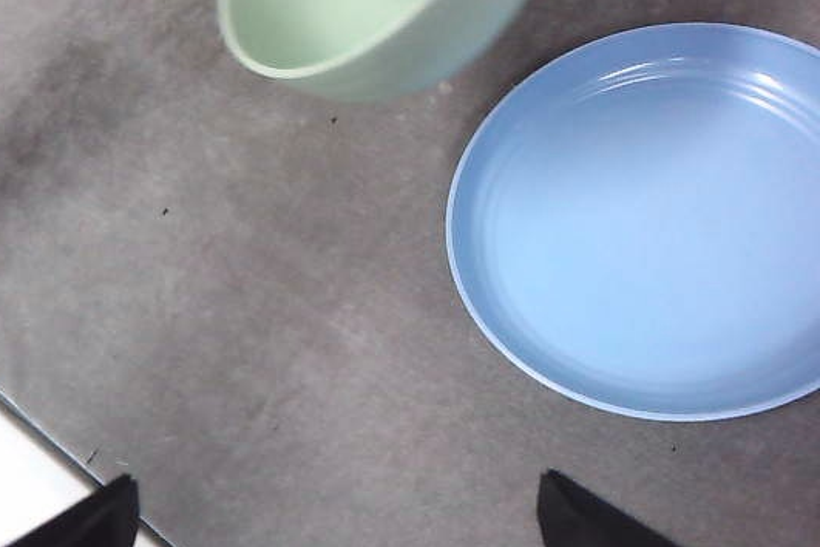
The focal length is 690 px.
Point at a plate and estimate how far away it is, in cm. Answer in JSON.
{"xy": [650, 221], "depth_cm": 34.3}
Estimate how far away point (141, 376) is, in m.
0.41
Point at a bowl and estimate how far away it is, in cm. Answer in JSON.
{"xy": [363, 20], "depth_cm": 35.2}
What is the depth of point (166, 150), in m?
0.47
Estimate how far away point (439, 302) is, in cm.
37.0
